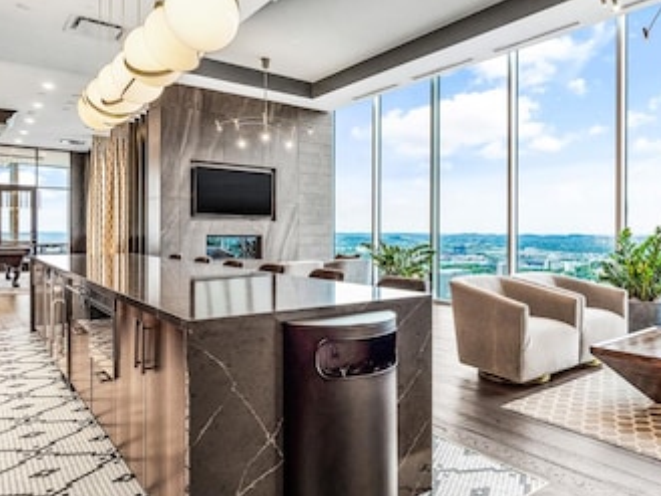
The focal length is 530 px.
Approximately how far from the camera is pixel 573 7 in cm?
476

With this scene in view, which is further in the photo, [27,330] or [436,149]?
[436,149]

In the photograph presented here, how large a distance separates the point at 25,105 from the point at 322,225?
5.59m

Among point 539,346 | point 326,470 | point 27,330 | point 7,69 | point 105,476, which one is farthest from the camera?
point 7,69

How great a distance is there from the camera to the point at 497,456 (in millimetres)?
2644

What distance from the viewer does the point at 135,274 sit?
311cm

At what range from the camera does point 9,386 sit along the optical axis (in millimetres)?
4016

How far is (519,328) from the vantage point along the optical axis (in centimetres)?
360

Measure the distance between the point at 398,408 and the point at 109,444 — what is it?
1659 mm

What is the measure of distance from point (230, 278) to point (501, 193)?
5000 millimetres

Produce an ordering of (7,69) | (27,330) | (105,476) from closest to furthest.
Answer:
(105,476) → (27,330) → (7,69)

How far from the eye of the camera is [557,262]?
20.6ft

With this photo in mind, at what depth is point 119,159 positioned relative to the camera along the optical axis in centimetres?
955

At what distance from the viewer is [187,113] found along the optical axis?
311 inches

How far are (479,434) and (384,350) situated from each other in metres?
1.45

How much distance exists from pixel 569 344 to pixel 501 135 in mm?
3693

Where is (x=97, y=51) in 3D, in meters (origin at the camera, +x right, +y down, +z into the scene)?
(-2.74, -2.36, 6.49)

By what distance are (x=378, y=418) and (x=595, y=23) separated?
16.6 feet

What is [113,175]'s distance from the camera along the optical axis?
9.85 metres

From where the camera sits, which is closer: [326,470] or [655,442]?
[326,470]

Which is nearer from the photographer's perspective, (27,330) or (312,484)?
(312,484)

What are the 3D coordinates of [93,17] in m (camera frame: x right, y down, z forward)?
(-2.35, -2.33, 5.47)

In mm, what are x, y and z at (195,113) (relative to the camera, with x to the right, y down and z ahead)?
(-1948, -2004, 7971)
